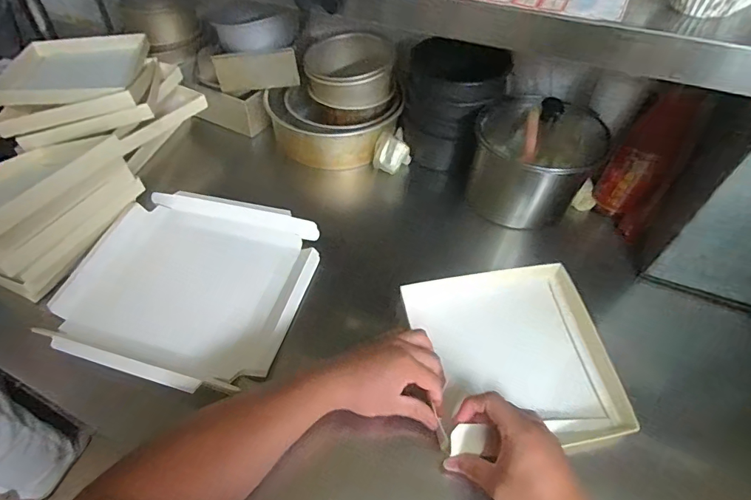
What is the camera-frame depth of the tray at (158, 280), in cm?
62.7
